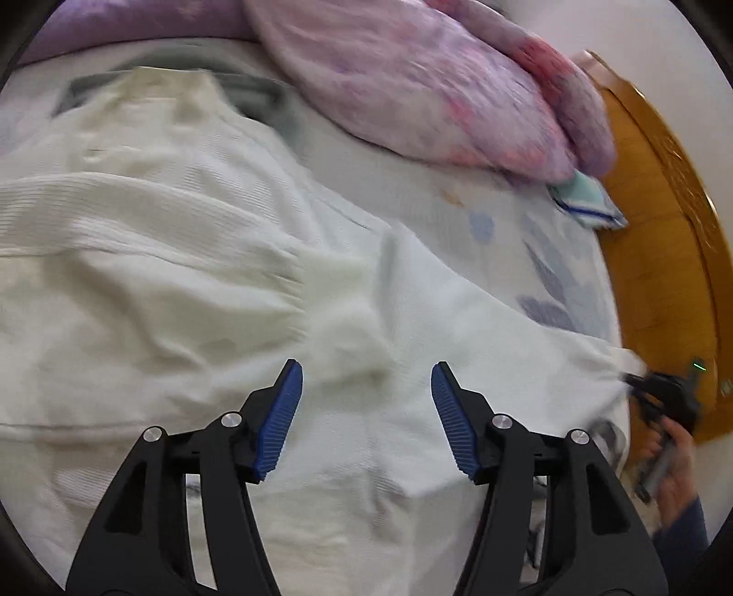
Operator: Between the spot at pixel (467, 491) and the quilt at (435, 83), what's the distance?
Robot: Best guess: 16.0 inches.
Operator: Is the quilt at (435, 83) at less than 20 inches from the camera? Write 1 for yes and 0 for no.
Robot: 1
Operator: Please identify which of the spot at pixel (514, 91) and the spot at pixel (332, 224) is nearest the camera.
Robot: The closer one is the spot at pixel (332, 224).
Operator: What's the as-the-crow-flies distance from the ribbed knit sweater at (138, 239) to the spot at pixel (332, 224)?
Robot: ~5.7 inches
